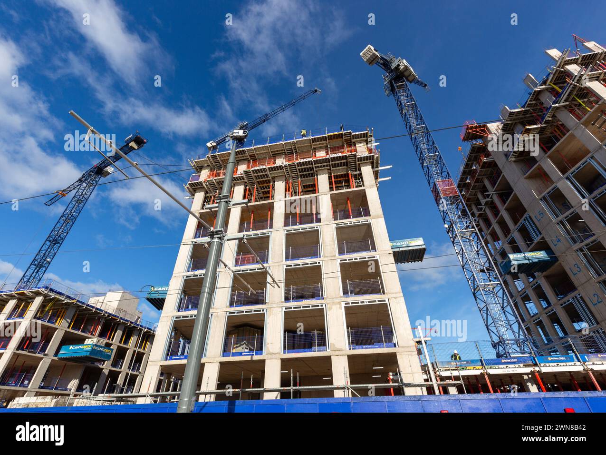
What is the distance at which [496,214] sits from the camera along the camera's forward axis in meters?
46.4

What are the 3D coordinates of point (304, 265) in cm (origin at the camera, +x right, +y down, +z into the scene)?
(12, 320, 2336)

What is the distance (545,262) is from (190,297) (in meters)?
37.9

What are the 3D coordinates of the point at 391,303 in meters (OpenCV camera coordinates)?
(6.35, 5.42, 19.97)

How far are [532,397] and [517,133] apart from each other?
3482 centimetres

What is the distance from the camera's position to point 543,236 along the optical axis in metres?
32.8

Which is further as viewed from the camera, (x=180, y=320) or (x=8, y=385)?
(x=8, y=385)

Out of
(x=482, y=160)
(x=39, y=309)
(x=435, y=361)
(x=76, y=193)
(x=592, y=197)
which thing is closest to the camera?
(x=435, y=361)

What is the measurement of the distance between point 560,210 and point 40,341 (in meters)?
60.6

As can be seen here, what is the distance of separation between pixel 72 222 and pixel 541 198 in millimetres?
73366

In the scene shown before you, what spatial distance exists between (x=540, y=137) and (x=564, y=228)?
11.5 metres

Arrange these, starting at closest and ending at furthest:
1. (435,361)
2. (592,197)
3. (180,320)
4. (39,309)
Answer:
(435,361) → (180,320) → (592,197) → (39,309)

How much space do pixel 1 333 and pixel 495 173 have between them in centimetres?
6808

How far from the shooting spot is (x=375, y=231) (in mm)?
23878

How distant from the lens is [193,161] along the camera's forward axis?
3377 centimetres

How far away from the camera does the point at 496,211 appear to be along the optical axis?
46.3m

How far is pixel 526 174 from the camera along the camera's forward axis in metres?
34.6

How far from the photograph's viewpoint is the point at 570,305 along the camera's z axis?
3300 centimetres

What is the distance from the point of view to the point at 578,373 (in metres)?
18.4

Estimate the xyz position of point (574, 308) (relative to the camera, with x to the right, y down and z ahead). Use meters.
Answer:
(32.11, 9.56, 33.16)

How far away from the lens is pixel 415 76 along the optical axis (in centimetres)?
5598

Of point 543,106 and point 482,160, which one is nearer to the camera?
point 543,106
